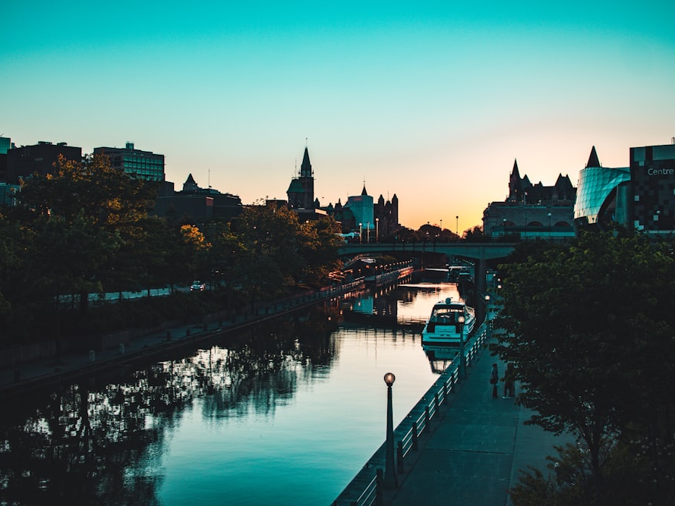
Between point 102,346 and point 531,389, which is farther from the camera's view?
point 102,346

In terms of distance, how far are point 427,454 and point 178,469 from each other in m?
9.77

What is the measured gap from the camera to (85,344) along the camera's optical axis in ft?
170

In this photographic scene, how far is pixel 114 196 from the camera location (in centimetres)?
5868

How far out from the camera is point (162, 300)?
67877 mm

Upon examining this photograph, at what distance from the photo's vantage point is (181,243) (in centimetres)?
7226

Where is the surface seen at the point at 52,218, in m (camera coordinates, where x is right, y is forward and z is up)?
(-19.63, 49.49, 2.35)

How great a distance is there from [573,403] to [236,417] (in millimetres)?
21349

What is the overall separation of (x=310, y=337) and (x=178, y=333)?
12.9 m

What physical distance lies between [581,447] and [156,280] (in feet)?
157

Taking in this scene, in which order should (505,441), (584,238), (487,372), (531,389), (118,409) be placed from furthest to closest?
(487,372) > (118,409) > (505,441) > (584,238) > (531,389)

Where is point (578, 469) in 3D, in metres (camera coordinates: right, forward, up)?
(6.95, 20.84, -6.27)

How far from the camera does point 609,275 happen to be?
780 inches

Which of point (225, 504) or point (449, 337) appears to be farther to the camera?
point (449, 337)

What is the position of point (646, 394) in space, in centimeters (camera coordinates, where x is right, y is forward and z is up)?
(846, 1977, -387)

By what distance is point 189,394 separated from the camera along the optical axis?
4184 cm

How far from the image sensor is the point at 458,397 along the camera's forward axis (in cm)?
3768

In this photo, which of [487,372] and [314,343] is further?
[314,343]

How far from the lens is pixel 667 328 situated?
18.8 meters

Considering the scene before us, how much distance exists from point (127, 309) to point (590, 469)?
152ft

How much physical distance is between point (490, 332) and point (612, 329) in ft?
146

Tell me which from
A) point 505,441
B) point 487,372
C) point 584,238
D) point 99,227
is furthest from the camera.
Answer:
point 99,227

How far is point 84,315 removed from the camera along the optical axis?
5384 cm
